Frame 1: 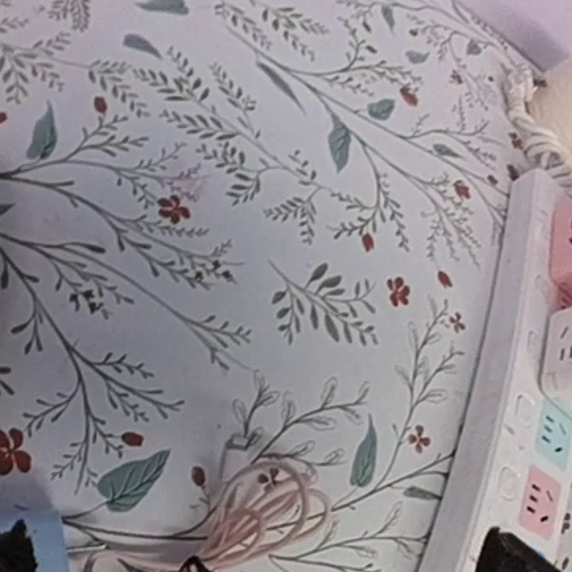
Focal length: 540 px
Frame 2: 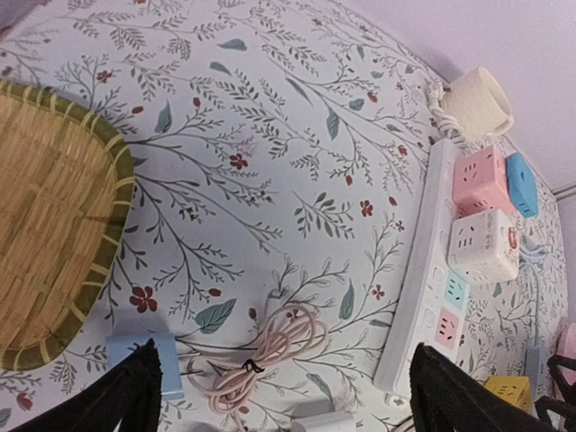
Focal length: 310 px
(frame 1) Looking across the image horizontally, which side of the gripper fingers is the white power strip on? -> right
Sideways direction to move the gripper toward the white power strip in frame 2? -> right
